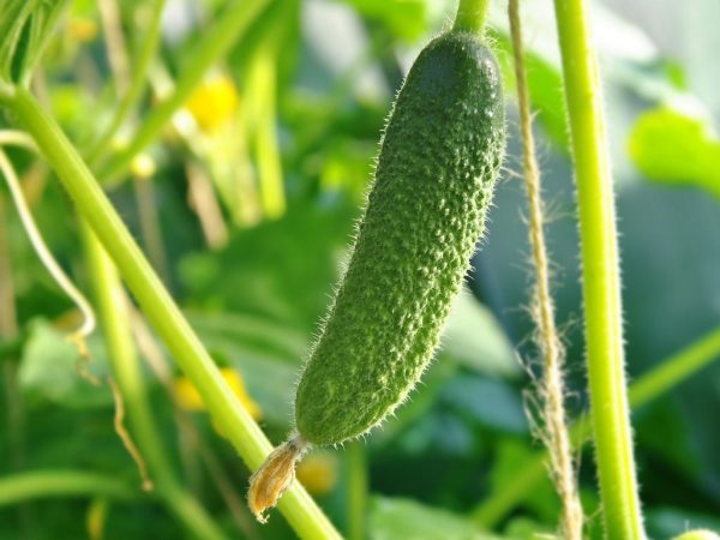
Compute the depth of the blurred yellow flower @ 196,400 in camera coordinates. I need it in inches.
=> 26.3 inches
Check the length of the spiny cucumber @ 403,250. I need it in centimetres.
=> 10.8 centimetres
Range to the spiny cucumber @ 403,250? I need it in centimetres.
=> 37.0 centimetres
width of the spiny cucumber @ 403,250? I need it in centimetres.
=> 2.3 centimetres
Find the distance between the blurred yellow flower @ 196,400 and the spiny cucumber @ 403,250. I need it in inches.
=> 12.2 inches
